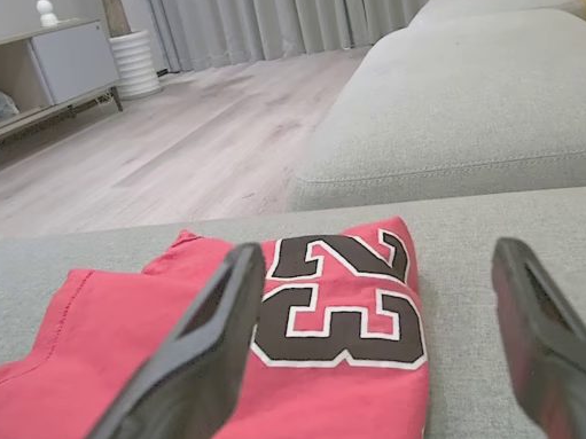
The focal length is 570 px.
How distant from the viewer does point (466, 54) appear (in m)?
0.94

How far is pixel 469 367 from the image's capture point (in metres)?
0.25

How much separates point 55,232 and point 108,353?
151.6 centimetres

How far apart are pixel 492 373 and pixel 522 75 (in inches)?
24.24

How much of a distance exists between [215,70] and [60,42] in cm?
121.8

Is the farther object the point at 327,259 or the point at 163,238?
the point at 163,238

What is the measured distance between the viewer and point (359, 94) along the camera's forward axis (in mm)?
893

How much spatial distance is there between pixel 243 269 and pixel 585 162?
0.57m

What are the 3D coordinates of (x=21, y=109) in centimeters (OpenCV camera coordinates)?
(-127.0, -52.1, 283.8)

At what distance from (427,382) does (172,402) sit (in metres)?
0.17

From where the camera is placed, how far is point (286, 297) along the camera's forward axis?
0.26 metres

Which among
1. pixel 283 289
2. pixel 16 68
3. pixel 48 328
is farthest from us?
pixel 16 68

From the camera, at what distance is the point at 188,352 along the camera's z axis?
0.278 feet

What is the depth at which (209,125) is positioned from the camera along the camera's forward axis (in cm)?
248.1

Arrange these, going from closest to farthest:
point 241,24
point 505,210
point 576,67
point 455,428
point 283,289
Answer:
point 455,428
point 283,289
point 505,210
point 576,67
point 241,24

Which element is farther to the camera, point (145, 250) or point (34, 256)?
point (34, 256)

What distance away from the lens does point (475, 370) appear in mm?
247

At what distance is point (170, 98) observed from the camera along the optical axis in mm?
3310

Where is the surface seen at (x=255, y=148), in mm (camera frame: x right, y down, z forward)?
(-130, -253, 2036)

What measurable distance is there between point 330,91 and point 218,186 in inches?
43.81

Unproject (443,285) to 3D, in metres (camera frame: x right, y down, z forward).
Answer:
(0.085, 0.038, 0.311)

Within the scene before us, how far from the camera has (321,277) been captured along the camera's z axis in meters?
0.27

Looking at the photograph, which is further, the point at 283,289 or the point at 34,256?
the point at 34,256
